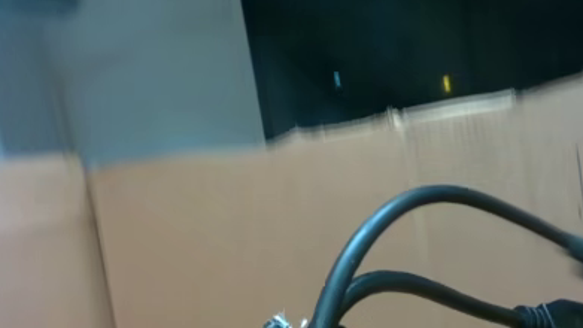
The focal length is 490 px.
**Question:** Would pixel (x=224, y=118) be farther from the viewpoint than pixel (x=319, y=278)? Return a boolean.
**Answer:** true

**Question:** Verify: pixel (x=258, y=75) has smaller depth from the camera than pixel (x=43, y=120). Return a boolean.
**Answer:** true

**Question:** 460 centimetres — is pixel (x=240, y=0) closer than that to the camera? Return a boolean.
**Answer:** true

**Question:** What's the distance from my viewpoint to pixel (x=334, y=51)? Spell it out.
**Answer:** two hundred sixty-three centimetres

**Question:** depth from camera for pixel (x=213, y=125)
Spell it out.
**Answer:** three hundred five centimetres

